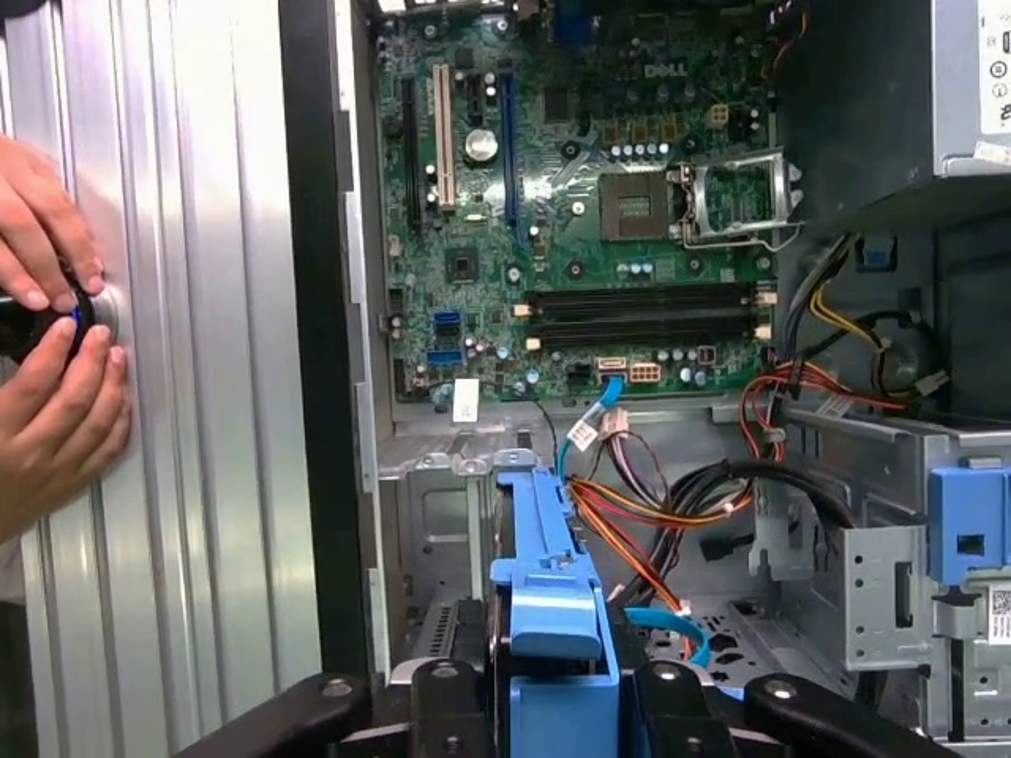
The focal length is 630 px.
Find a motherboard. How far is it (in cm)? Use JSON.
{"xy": [577, 188], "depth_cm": 39.2}
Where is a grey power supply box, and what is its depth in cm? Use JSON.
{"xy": [893, 86], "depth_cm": 27.4}
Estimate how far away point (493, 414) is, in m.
0.404
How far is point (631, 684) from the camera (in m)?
0.105
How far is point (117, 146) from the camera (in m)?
0.415
